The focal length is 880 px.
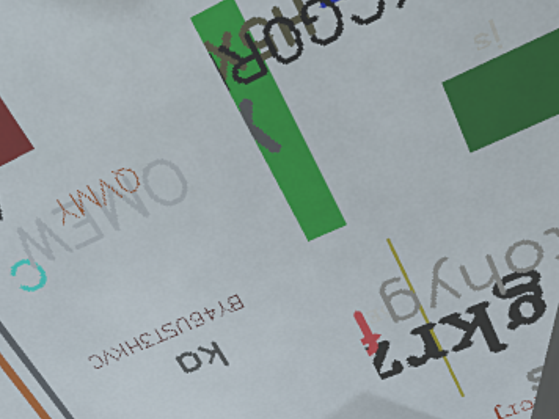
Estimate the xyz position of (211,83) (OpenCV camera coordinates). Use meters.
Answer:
(-0.012, -0.021, 0.152)

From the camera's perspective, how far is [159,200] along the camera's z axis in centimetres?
16.1

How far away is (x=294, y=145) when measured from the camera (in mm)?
158

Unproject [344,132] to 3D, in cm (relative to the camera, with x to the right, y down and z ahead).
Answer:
(1.1, -1.3, 15.8)

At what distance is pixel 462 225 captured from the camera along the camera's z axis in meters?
0.169

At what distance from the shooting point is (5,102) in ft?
0.492

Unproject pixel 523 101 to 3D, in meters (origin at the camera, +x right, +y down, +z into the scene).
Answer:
(0.041, -0.018, 0.158)

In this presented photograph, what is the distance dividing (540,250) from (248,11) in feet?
0.235

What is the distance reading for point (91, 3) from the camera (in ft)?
0.471

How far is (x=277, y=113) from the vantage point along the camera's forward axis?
155 mm

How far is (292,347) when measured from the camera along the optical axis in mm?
179

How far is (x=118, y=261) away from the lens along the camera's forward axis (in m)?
0.166

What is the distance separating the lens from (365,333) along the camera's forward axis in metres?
0.178
